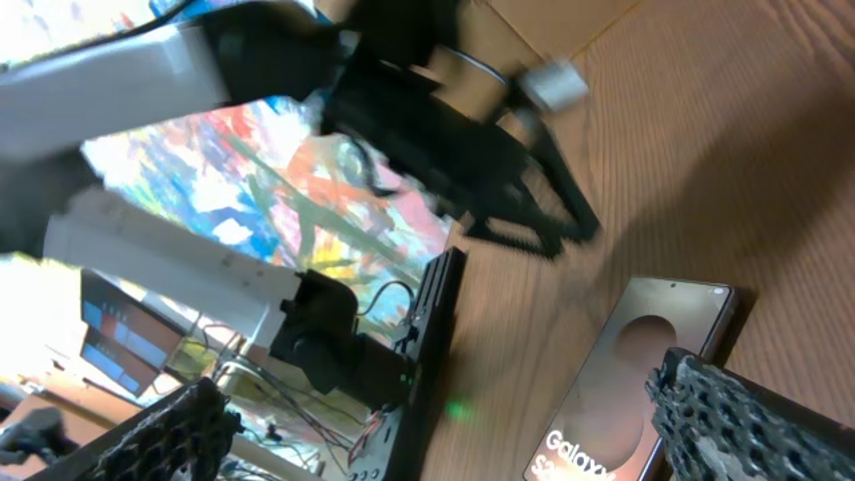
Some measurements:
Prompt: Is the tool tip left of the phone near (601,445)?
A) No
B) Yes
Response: B

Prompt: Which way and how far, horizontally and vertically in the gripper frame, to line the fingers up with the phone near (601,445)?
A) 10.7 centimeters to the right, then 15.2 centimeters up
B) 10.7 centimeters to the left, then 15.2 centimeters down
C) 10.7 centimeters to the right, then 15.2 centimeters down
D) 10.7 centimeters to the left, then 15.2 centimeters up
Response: C

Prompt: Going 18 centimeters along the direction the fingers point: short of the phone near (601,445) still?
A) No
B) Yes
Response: A

